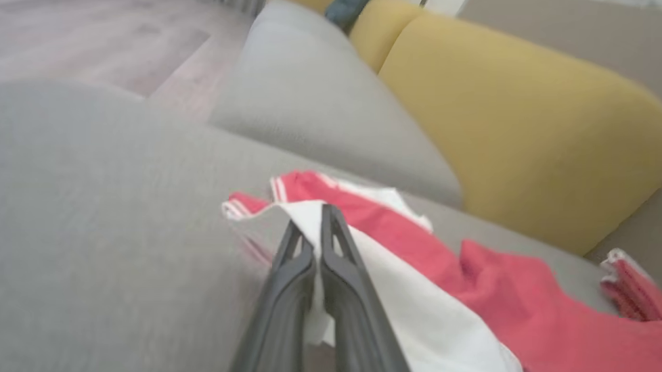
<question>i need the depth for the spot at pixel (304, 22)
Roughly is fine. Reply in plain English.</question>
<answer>The depth of the spot at pixel (304, 22) is 172 centimeters.</answer>
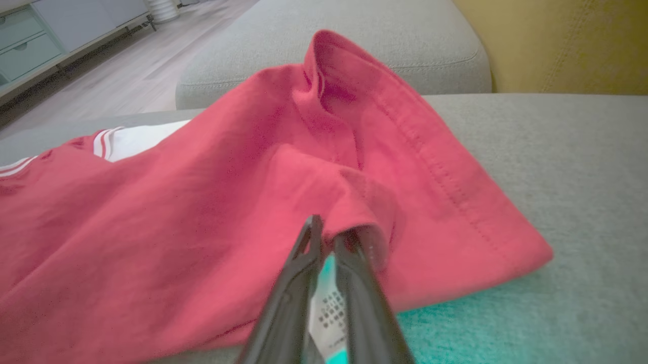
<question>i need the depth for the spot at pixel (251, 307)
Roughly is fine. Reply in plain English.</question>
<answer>The depth of the spot at pixel (251, 307) is 9 centimeters.</answer>
